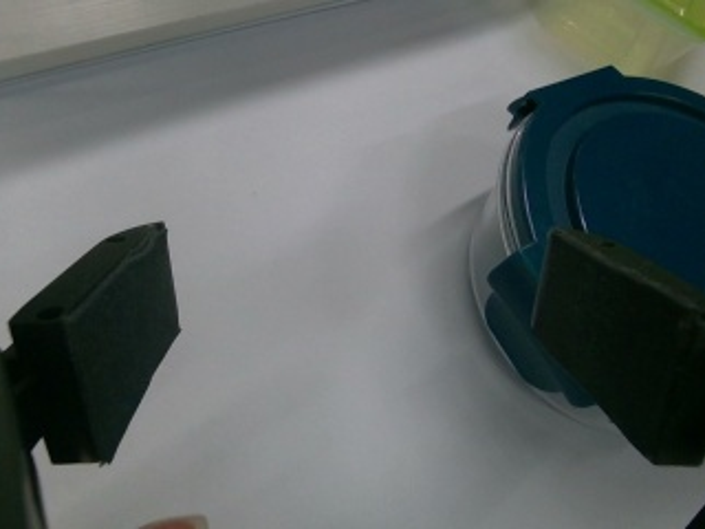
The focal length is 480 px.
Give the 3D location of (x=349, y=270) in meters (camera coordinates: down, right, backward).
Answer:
(0.002, -0.002, -0.209)

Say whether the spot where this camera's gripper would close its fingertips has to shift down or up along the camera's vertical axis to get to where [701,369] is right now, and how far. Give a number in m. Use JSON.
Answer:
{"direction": "down", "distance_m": 0.020}

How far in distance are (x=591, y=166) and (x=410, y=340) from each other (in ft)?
0.308

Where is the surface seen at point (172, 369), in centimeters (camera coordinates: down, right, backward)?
(3.8, -6.5, -17.0)

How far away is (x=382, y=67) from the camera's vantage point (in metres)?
0.271

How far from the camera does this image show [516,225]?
0.526 ft

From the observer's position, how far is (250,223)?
0.205 meters

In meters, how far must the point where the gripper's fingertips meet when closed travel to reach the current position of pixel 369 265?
0.105

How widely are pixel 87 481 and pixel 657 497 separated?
219mm

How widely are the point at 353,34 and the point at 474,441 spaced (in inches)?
8.89

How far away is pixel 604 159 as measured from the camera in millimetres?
177

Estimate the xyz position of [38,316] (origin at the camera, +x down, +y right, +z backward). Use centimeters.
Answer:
(0.8, -4.6, -6.7)

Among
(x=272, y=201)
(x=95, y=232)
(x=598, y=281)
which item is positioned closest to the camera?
(x=598, y=281)

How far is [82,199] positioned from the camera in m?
0.188

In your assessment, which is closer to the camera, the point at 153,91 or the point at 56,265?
the point at 56,265

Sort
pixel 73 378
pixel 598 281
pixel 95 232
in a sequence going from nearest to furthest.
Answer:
1. pixel 73 378
2. pixel 598 281
3. pixel 95 232

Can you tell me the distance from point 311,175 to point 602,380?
16.3 cm

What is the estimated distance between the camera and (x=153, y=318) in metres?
0.092

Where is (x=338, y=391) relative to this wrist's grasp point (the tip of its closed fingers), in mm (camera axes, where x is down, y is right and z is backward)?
(53, -4, -76)

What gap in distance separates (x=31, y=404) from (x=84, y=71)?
0.656 feet

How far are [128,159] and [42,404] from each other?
156 millimetres

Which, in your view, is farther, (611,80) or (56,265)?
(611,80)

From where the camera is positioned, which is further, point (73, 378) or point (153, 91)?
point (153, 91)

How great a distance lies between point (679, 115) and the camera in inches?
7.92

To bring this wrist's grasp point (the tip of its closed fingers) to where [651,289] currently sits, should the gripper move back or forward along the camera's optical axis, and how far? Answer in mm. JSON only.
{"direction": "back", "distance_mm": 28}

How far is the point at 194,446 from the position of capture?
16.1 cm

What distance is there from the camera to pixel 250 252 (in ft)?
0.652
